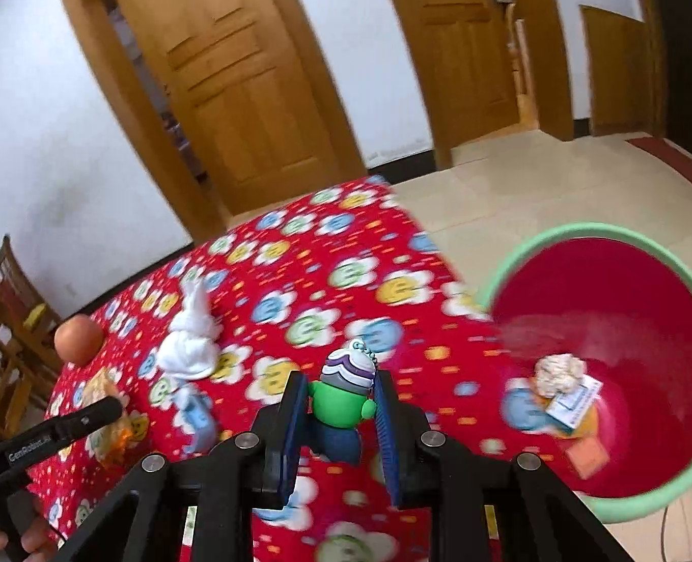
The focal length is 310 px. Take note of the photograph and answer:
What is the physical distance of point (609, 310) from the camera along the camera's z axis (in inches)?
9.96

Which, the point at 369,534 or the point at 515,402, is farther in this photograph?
the point at 515,402

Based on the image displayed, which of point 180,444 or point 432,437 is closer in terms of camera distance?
point 432,437

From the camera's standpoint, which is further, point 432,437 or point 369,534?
point 369,534

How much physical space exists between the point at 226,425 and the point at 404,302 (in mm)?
150

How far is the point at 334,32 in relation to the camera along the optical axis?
3.323ft

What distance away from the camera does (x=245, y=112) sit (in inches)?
56.58

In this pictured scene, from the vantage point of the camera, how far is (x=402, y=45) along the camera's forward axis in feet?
3.549

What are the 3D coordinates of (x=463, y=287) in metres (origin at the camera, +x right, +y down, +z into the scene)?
(0.083, 0.004, 0.212)

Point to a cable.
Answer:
(665, 536)

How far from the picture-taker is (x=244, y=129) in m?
1.502

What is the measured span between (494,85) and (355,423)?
2142mm

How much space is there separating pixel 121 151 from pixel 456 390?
166.1 centimetres

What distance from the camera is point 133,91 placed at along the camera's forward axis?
3.454 feet

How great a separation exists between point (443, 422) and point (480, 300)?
12.0 centimetres

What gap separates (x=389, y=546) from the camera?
0.348 ft

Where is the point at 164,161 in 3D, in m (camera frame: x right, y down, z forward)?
(-0.891, -0.605, 1.291)

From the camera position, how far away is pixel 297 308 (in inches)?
9.83
